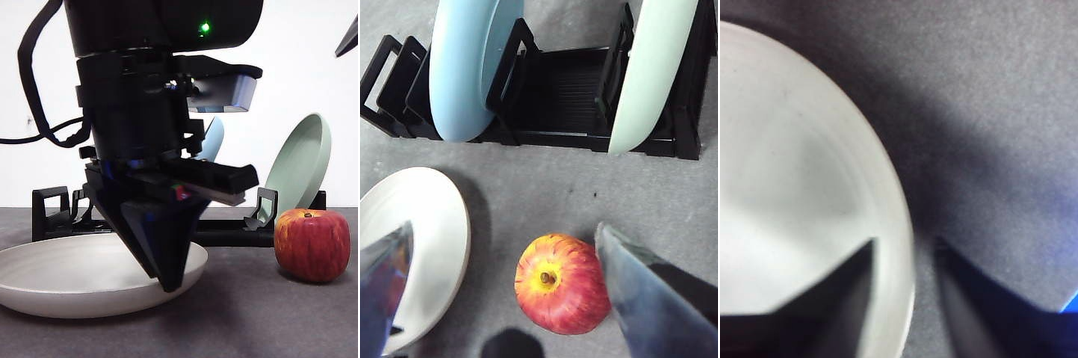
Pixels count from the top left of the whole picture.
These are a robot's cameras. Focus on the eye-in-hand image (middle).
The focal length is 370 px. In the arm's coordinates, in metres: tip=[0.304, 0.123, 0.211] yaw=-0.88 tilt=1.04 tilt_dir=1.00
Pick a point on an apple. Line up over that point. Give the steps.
Apple: at (561, 282)
Going straight down, the gripper lands at: (624, 329)
Offset right in the image: about -0.025 m
Offset up in the image: about 0.021 m
Image right, in the arm's axes = (cos(yaw), sin(yaw)) = (cos(-0.88), sin(-0.88)) = (0.637, -0.771)
Image up, in the arm's axes = (-sin(yaw), cos(yaw)) = (0.771, 0.637)
Move = offset right * image right + offset up * image up = -0.025 * (0.637, -0.771) + 0.021 * (0.771, 0.637) = (0.000, 0.033) m
New position = tip + move = (0.304, 0.123) + (0.000, 0.033) = (0.304, 0.156) m
Distance to move = sqrt(0.000^2 + 0.033^2) = 0.033 m
Already lined up (within 0.02 m)? 0.033 >= 0.02, so no
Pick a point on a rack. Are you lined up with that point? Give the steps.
Rack: at (565, 90)
Going straight down, the gripper lands at: (624, 329)
Offset right in the image: about -0.017 m
Offset up in the image: about 0.238 m
Image right, in the arm's axes = (cos(yaw), sin(yaw)) = (cos(-0.88), sin(-0.88)) = (0.637, -0.771)
Image up, in the arm's axes = (-sin(yaw), cos(yaw)) = (0.771, 0.637)
Move = offset right * image right + offset up * image up = -0.017 * (0.637, -0.771) + 0.238 * (0.771, 0.637) = (0.173, 0.165) m
New position = tip + move = (0.304, 0.123) + (0.173, 0.165) = (0.477, 0.288) m
Distance to move = sqrt(0.173^2 + 0.165^2) = 0.239 m
Lined up (within 0.02 m)? 0.239 >= 0.02, so no
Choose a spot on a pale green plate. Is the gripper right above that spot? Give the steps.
Pale green plate: at (660, 49)
Going straight down, the gripper lands at: (624, 329)
Offset right in the image: about 0.070 m
Offset up in the image: about 0.104 m
Image right, in the arm's axes = (cos(yaw), sin(yaw)) = (cos(-0.88), sin(-0.88)) = (0.637, -0.771)
Image up, in the arm's axes = (-sin(yaw), cos(yaw)) = (0.771, 0.637)
Move = offset right * image right + offset up * image up = 0.070 * (0.637, -0.771) + 0.104 * (0.771, 0.637) = (0.125, 0.012) m
New position = tip + move = (0.304, 0.123) + (0.125, 0.012) = (0.429, 0.135) m
Distance to move = sqrt(0.125^2 + 0.012^2) = 0.126 m
Lined up (within 0.02 m)? 0.126 >= 0.02, so no
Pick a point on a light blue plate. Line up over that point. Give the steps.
Light blue plate: at (476, 49)
Going straight down, the gripper lands at: (624, 329)
Offset right in the image: about -0.049 m
Offset up in the image: about 0.179 m
Image right, in the arm's axes = (cos(yaw), sin(yaw)) = (cos(-0.88), sin(-0.88)) = (0.637, -0.771)
Image up, in the arm's axes = (-sin(yaw), cos(yaw)) = (0.771, 0.637)
Move = offset right * image right + offset up * image up = -0.049 * (0.637, -0.771) + 0.179 * (0.771, 0.637) = (0.107, 0.152) m
New position = tip + move = (0.304, 0.123) + (0.107, 0.152) = (0.411, 0.275) m
Distance to move = sqrt(0.107^2 + 0.152^2) = 0.186 m
Already lined up (within 0.02 m)? 0.186 >= 0.02, so no
